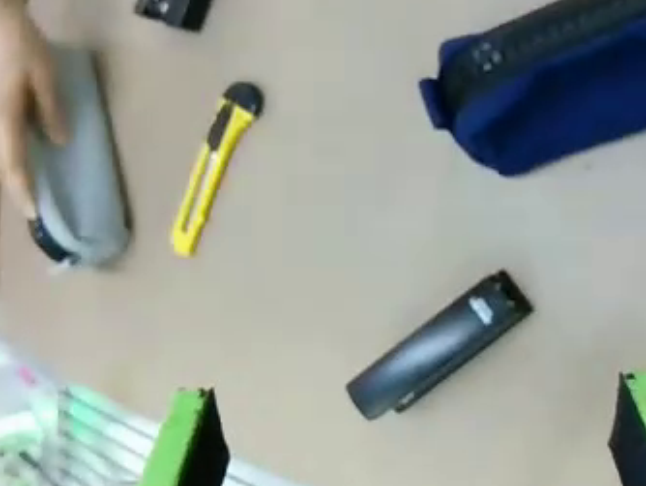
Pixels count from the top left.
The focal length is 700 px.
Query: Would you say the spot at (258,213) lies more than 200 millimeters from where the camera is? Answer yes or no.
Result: Yes
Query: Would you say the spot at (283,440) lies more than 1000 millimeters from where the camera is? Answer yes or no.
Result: No
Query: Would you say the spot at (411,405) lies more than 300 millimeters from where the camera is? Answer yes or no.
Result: Yes
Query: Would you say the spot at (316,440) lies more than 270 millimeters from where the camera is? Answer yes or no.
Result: Yes
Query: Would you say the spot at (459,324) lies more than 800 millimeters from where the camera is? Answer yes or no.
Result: No
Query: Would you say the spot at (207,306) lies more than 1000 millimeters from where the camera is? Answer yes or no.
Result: No
